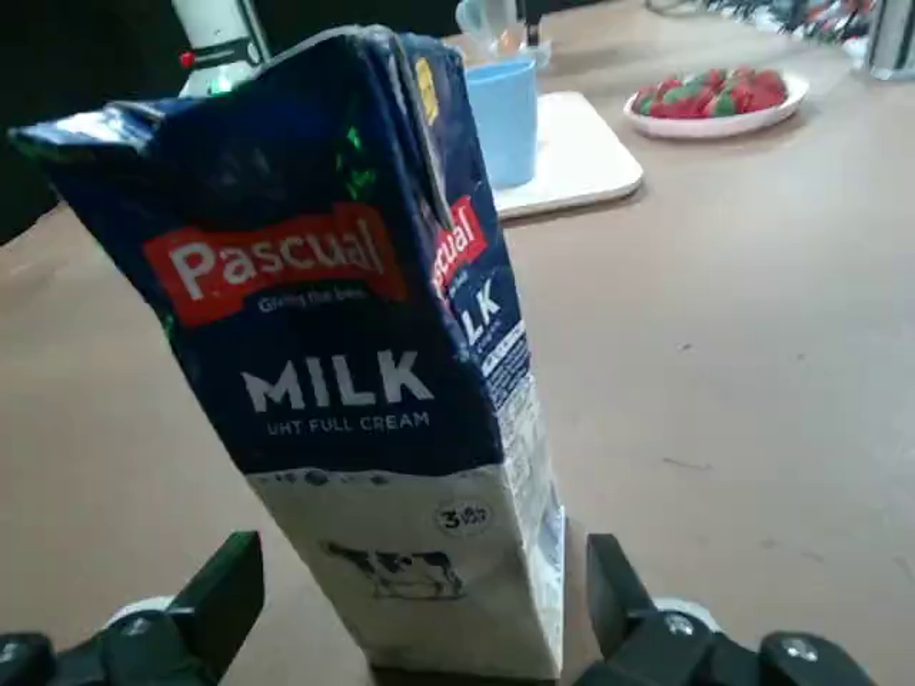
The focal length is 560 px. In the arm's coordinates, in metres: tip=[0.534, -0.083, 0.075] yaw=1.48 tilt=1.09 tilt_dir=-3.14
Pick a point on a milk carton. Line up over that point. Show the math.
Milk carton: pixel (358, 330)
Where the gripper would land: (429, 539)
Error right in the image ≈ 0.000 m
Error up in the image ≈ -0.001 m
Image right, in the arm's axes = (cos(yaw), sin(yaw)) = (cos(1.48), sin(1.48)) = (0.091, 0.996)
Image up, in the arm's axes = (-sin(yaw), cos(yaw)) = (-0.996, 0.091)
Move = error right · image right + error up · image up = 0.000 · (0.091, 0.996) + (-0.001) · (-0.996, 0.091) = (0.001, 0.000) m
Target = tip + move = (0.534, -0.083) + (0.001, 0.000) = (0.535, -0.083) m
Length of the move = √(0.001² + 0.000²) = 0.001 m
Lined up to begin with (within 0.02 m)? 0.001 < 0.02, so yes
